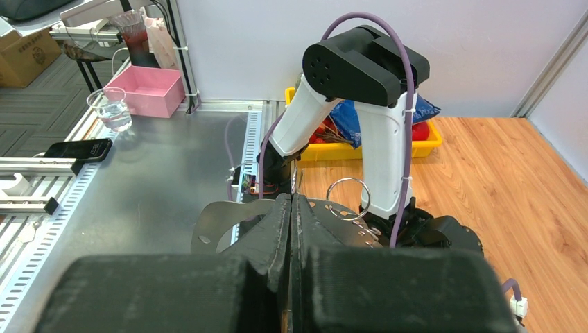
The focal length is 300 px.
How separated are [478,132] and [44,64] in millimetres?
3216

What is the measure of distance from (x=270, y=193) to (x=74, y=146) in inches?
19.89

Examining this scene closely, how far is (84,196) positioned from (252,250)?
716 mm

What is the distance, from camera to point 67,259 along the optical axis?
546 mm

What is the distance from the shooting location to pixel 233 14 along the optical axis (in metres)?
0.731

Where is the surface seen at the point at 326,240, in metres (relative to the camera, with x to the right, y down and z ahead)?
(0.010, 0.022, 0.086)

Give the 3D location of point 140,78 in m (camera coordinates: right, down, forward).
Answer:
(-0.461, -0.266, 0.906)

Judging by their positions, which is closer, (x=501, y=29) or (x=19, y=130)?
(x=501, y=29)

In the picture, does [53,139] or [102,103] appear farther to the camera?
[53,139]

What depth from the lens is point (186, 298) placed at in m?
0.031

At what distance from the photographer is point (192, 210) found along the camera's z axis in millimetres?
629

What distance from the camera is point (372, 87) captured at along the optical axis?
314 millimetres

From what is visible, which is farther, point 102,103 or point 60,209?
point 102,103

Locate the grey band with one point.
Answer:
(211, 220)

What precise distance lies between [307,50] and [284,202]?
0.278 meters

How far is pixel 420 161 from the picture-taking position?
75.2 centimetres

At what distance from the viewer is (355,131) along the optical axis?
0.686 m

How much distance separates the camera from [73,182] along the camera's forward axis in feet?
2.195
